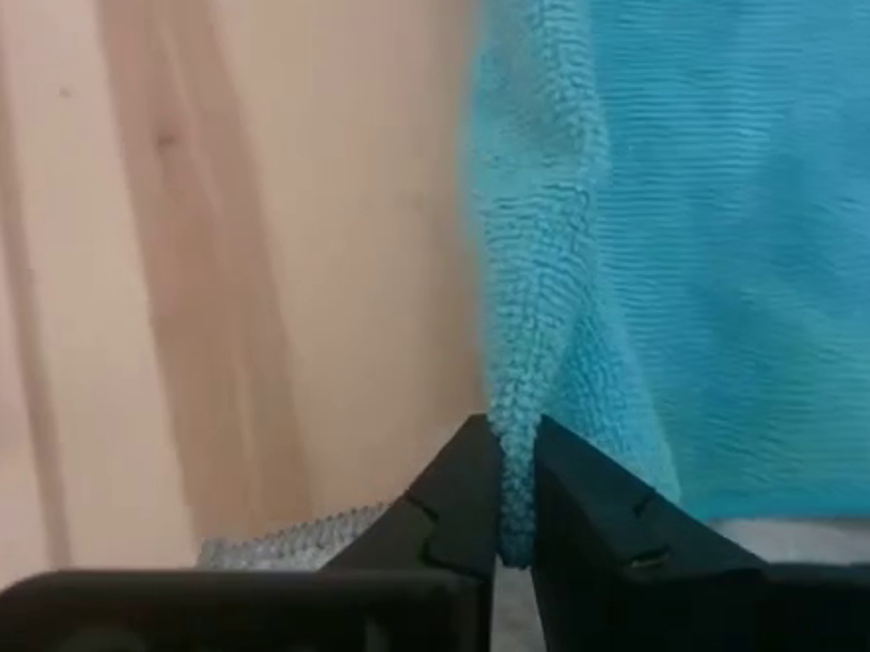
(1) displacement to the blue towel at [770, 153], fingertip origin, gripper axes
(in m)
Solution: 0.072 m to the right, 0.041 m up and 0.068 m forward.
